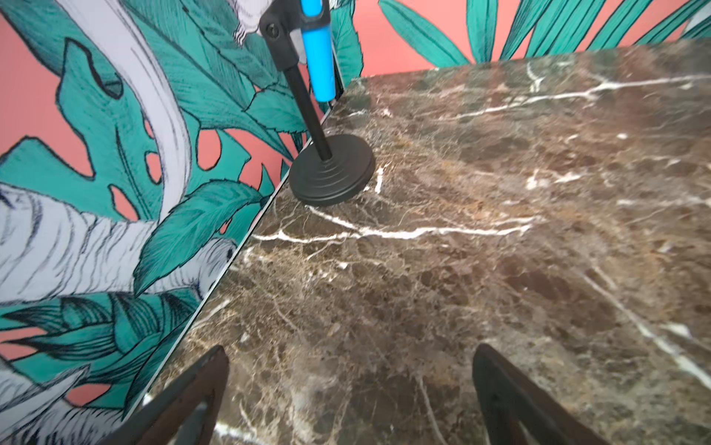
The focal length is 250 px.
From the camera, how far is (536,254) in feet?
0.64

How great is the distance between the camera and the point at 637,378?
0.14 metres

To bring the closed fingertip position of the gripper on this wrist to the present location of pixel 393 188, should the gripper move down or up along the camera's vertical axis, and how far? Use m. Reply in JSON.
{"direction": "up", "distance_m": 0.079}

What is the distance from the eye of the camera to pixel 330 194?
0.28 metres

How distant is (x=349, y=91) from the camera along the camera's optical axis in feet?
1.46

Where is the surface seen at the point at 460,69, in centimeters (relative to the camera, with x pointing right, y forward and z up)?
(17.2, 38.6, 21.1)

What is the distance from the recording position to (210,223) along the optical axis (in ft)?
1.02

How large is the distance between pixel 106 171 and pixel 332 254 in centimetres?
20.9

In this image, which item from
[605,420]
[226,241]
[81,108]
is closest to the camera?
[605,420]

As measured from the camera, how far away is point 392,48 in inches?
16.64

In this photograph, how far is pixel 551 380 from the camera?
149 mm

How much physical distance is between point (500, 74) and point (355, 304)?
1.170 feet

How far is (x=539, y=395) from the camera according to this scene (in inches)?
2.67

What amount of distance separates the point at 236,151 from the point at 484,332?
330 mm

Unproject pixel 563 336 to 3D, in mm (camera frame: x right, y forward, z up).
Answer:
(138, 160, -73)

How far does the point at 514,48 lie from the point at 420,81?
13.6 centimetres

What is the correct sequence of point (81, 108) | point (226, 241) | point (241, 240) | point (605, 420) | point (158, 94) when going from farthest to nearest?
1. point (241, 240)
2. point (226, 241)
3. point (158, 94)
4. point (81, 108)
5. point (605, 420)

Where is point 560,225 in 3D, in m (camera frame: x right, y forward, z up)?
(0.172, 0.203, -0.008)

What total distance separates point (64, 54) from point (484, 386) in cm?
32.8

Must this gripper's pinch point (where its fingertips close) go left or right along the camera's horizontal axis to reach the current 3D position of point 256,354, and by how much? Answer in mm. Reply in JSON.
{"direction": "left", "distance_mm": 77}

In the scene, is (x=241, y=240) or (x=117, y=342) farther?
(x=241, y=240)

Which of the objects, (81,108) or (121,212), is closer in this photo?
(81,108)

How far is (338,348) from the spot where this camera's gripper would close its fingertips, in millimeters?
109

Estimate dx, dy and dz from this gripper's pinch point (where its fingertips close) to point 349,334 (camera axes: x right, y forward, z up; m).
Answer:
(0.000, 0.102, -0.037)

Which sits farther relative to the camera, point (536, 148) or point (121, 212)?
point (536, 148)

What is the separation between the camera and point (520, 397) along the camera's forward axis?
0.07 metres

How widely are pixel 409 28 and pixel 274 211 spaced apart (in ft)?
1.12
